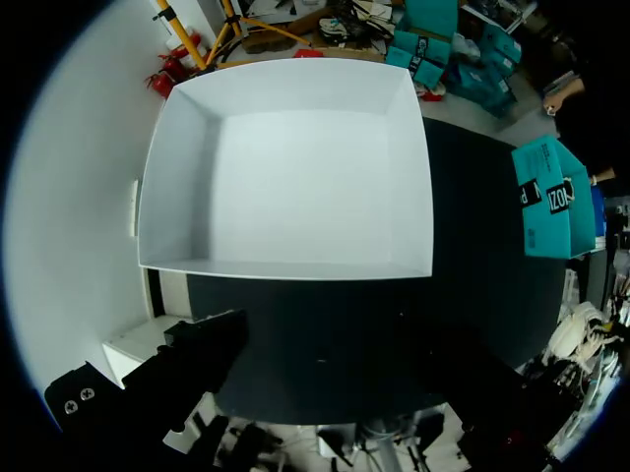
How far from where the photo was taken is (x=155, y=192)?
0.241 meters

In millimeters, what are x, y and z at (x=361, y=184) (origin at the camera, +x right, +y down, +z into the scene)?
(71, -99, 345)

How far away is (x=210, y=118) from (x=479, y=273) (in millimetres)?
661

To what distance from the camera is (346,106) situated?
327mm

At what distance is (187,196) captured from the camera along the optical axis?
0.329 m

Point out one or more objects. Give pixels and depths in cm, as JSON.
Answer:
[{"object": "white open box", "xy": [295, 177], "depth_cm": 34.6}]

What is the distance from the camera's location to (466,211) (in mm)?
346

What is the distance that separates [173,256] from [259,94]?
321mm

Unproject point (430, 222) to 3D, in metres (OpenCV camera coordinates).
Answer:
(0.121, -0.021, 0.207)

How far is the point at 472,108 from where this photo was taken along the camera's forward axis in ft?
3.160

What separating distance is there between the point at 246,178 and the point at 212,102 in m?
0.176

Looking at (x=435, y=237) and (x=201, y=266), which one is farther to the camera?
(x=435, y=237)

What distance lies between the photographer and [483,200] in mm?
345

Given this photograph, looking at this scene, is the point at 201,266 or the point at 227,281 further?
the point at 227,281

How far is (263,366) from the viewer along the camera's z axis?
35.2cm

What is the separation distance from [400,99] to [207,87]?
32.0 centimetres

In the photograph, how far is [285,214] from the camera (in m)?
0.347

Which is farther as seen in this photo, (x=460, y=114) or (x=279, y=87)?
(x=460, y=114)
